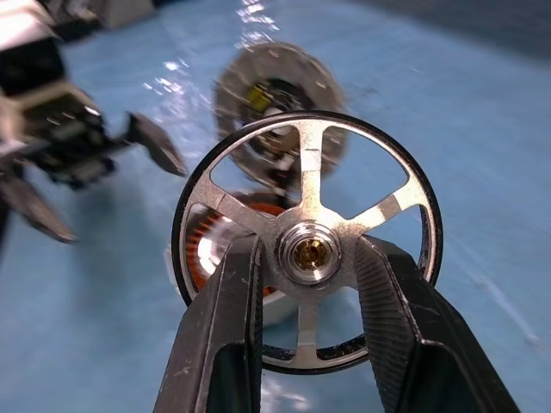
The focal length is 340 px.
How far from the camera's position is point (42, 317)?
21.8 cm

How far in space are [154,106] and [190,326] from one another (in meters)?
0.40

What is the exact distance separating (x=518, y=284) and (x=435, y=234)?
13.1cm

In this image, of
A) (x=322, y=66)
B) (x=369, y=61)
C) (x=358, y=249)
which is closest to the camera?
(x=358, y=249)

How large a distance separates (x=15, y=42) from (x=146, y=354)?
192mm

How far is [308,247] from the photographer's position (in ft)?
0.32

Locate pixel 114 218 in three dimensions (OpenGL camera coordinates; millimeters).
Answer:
(-126, -7, -272)

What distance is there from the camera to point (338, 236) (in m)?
0.10

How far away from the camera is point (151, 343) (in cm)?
19.4

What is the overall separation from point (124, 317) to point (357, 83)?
1.090ft

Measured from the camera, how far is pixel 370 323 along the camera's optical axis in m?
0.08

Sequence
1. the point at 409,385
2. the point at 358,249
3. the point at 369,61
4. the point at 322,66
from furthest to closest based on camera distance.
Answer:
the point at 369,61 > the point at 322,66 > the point at 358,249 > the point at 409,385

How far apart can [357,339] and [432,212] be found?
0.04 metres

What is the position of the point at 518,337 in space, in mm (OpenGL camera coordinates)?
(122, -63, -167)

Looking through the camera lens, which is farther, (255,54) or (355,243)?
(255,54)

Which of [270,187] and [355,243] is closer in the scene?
[355,243]

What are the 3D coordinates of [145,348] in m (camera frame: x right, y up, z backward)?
(-0.072, -0.079, -0.193)

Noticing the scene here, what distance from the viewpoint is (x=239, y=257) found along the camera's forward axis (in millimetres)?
80

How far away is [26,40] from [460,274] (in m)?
0.28

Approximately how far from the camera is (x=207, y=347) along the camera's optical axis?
6.0cm

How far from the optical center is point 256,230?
97mm

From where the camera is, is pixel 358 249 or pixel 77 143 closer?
pixel 358 249

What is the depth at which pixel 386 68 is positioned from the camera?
401 mm
